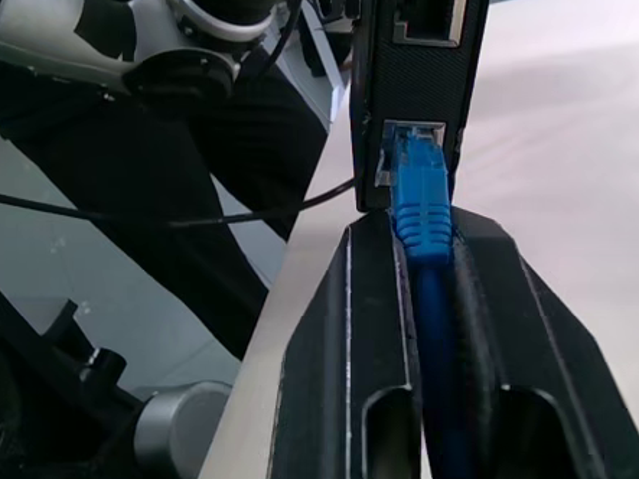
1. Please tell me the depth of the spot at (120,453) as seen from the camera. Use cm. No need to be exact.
About 42cm.
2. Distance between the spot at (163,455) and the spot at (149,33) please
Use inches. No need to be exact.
About 11in.
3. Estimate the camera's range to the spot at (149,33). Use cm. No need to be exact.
About 33cm.
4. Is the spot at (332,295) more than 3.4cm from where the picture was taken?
Yes.
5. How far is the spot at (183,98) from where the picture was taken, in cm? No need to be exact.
About 35cm.
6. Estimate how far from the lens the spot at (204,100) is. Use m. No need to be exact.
About 0.35m.
